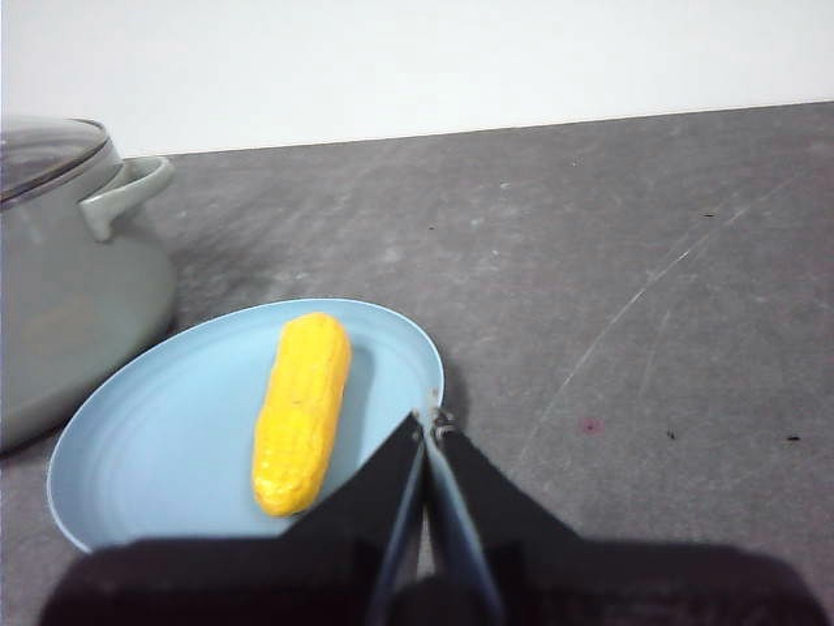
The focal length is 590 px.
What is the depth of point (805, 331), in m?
0.329
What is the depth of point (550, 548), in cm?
5.8
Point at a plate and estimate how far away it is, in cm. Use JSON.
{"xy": [151, 459], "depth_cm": 30.5}
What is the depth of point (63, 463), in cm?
28.8
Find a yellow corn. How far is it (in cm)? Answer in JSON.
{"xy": [302, 403], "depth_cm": 27.9}
